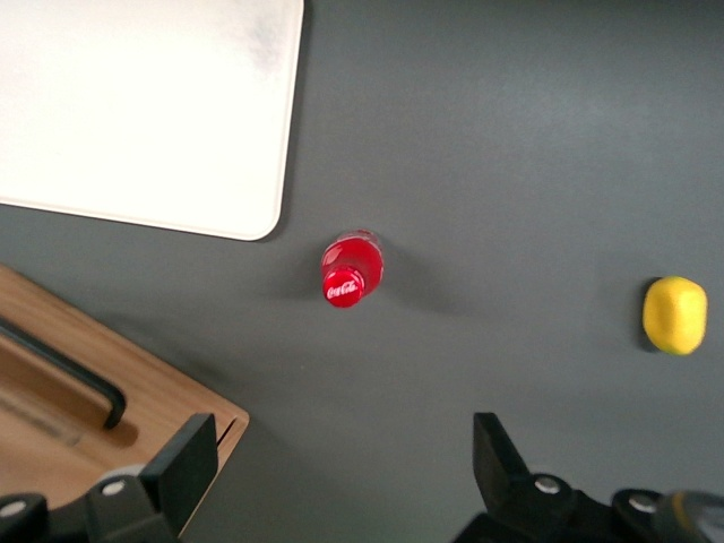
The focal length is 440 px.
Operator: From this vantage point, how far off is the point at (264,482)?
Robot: I'd say 0.521 meters.
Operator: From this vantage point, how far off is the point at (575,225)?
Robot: I'd say 0.459 meters.
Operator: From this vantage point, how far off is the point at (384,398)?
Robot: I'd say 0.498 meters.
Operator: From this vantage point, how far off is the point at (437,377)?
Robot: I'd say 0.492 meters.
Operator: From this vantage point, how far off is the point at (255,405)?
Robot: I'd say 0.503 meters.
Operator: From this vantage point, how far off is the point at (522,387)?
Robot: I'd say 0.493 meters.
